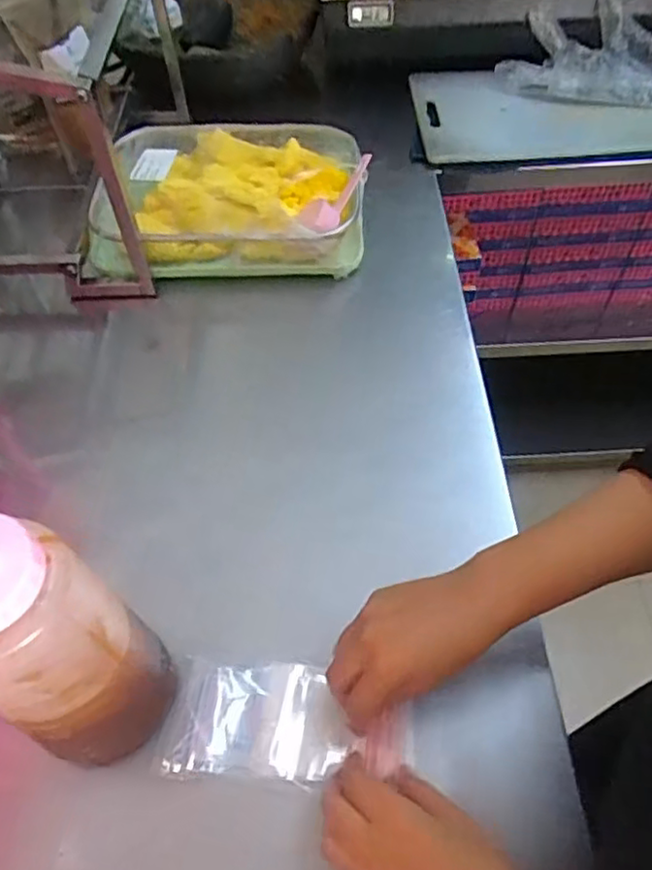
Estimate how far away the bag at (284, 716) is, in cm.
44.2
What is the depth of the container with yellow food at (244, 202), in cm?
73.9
